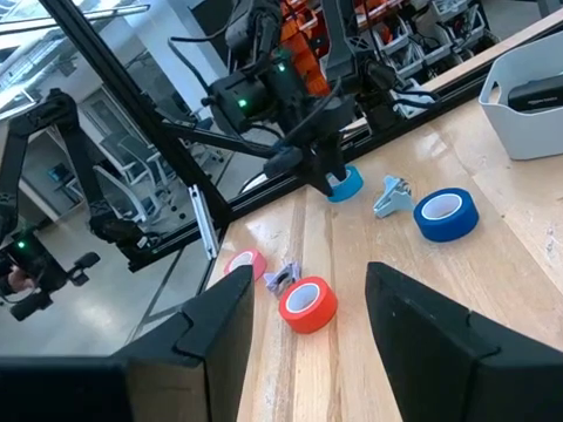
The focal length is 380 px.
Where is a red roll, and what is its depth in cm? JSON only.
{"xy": [309, 303], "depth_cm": 42.4}
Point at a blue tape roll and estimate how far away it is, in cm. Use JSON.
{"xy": [447, 216], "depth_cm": 38.4}
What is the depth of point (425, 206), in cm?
42.0
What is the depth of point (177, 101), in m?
5.096
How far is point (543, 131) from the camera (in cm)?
38.6
